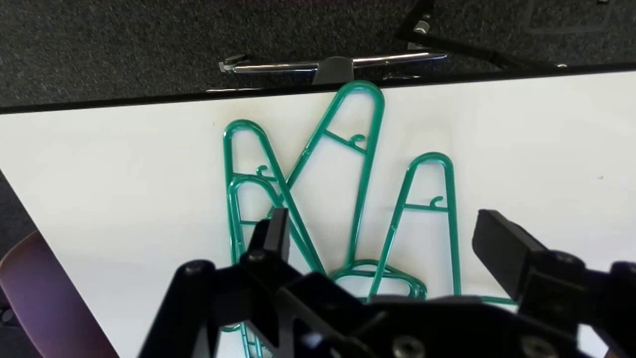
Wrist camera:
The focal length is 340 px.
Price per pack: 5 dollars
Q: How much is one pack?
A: One pack costs 5 dollars.
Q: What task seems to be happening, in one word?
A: Grasping
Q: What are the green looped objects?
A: They look like green plastic clothes hangers.
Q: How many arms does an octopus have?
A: An octopus has eight arms.
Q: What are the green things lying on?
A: On a white table
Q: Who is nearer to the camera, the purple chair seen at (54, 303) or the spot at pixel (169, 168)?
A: The spot at pixel (169, 168) is in front.
